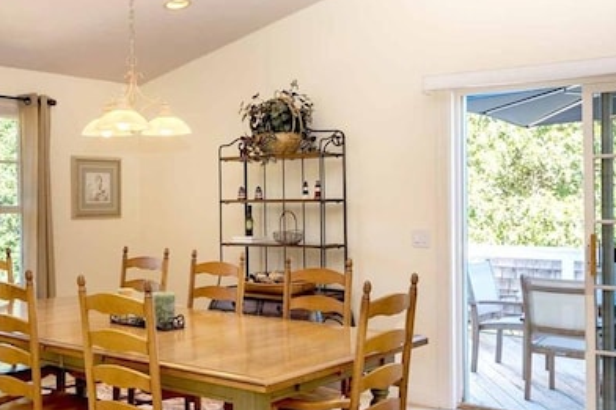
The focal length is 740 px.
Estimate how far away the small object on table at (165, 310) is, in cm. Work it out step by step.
Edge pixels: (160, 291), (164, 328)
Physical size ≈ 16.8 cm
Size in the image = √((164 − 160)² + (328 − 291)²) = 37 px
Depth = focal length × physical size / size in the image = 740 × 16.8 / 37 = 336.0 cm
